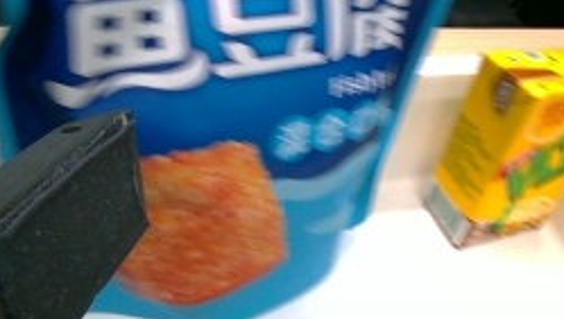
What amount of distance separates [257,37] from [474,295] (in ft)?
0.60

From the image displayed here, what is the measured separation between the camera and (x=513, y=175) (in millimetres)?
238

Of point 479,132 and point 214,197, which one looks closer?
point 214,197

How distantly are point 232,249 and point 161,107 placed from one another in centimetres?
6.8

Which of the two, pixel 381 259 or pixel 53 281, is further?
pixel 381 259

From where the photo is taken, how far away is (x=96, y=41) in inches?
5.34

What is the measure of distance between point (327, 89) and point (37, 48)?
0.285 feet

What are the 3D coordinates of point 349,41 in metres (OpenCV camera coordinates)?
(0.023, -0.040, 0.164)

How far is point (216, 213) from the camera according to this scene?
0.18 meters

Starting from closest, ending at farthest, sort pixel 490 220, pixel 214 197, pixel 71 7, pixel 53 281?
pixel 53 281 → pixel 71 7 → pixel 214 197 → pixel 490 220

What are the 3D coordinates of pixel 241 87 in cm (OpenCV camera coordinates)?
(-1.2, -2.3, 15.7)

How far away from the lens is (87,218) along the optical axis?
74 mm

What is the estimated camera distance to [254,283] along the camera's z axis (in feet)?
0.70

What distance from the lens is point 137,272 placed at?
19.5 centimetres

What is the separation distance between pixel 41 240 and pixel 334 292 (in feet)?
0.65

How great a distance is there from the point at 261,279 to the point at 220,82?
0.10 meters

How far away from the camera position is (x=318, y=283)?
246 millimetres

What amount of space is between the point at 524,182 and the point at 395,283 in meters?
0.09

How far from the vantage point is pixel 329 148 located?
18.6 centimetres

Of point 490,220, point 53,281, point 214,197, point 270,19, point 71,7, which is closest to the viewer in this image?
point 53,281

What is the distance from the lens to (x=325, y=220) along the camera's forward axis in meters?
0.21

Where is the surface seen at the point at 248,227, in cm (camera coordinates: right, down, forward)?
(-1.2, 2.5, 18.9)

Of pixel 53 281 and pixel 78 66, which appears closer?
pixel 53 281
